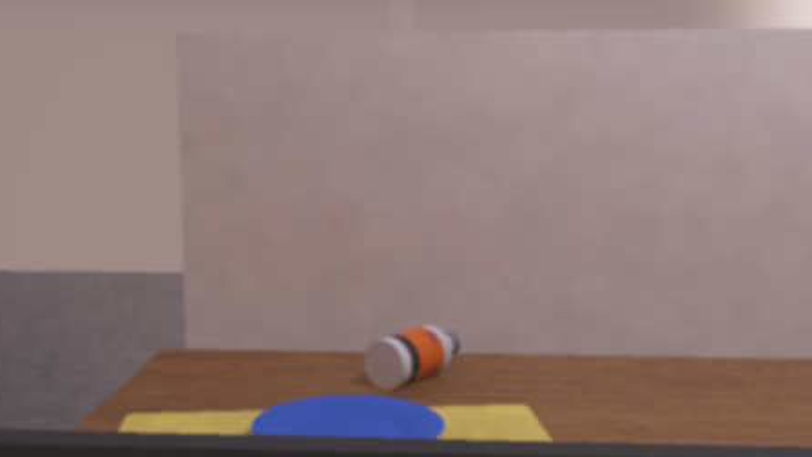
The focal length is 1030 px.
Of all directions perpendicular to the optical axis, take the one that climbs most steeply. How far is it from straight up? 8°
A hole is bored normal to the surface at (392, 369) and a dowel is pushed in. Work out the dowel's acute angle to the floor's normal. 90°
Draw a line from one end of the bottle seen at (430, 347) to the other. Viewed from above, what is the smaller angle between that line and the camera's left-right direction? 53°
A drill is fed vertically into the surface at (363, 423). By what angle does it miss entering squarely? 2°
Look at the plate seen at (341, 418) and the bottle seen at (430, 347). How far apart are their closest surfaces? 2.6 inches
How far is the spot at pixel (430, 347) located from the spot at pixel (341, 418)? 7.1 inches
